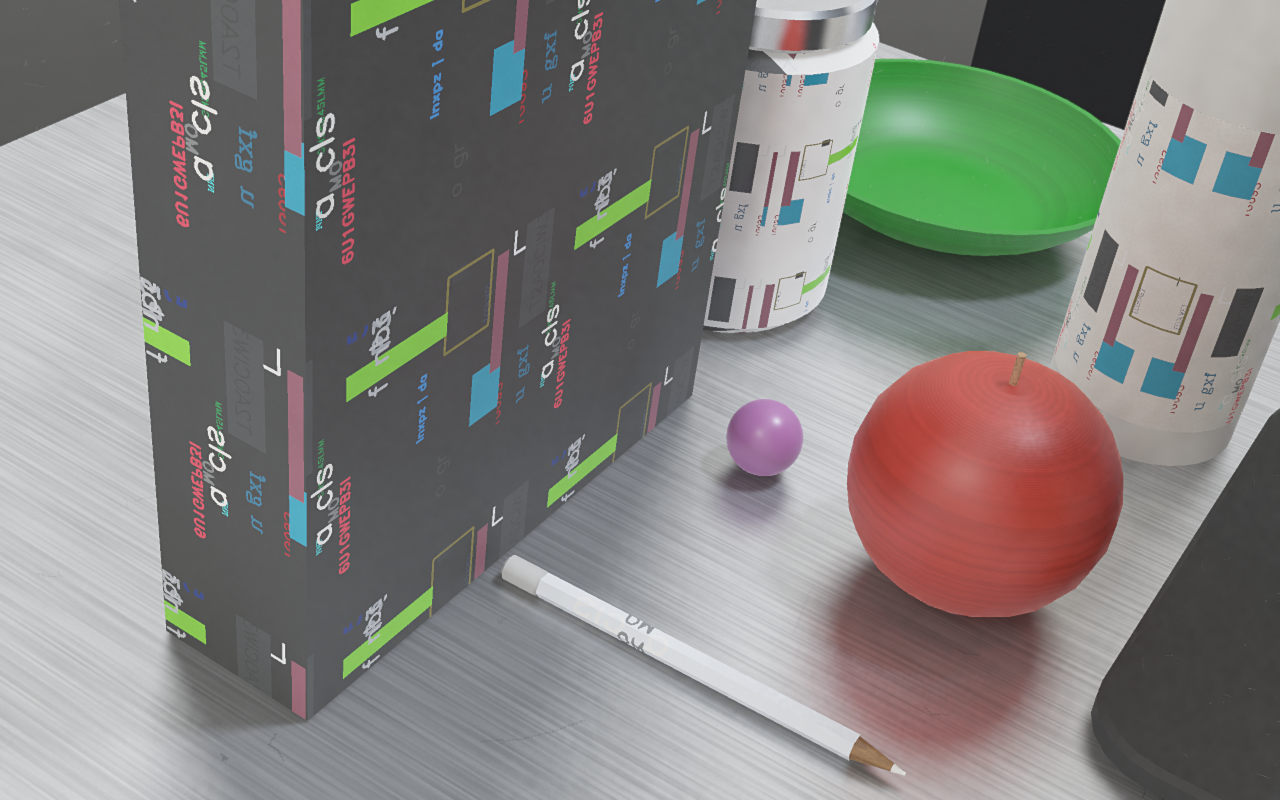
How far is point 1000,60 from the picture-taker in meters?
2.087

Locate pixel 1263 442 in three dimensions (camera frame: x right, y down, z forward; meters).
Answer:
(0.219, 0.015, 0.593)

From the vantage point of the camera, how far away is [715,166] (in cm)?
52.9

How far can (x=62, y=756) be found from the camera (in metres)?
0.436

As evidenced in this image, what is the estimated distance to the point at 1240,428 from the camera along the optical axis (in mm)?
616

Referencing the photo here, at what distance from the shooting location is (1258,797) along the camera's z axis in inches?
18.03

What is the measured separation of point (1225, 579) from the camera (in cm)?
53.0

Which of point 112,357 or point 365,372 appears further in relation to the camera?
point 112,357

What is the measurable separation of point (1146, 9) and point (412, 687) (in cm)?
171.1

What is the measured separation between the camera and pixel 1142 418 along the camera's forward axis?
582mm

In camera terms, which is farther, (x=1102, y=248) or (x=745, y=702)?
(x=1102, y=248)

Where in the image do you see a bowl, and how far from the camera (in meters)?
[975, 161], 0.752 meters

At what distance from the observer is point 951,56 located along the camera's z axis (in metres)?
2.534

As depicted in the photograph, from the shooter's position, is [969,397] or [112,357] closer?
[969,397]

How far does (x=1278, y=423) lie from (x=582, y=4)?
32.2 centimetres

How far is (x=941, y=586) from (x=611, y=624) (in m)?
0.096

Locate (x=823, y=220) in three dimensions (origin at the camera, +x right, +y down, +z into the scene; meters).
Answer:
(0.066, -0.065, 0.608)

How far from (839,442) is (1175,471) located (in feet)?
0.392
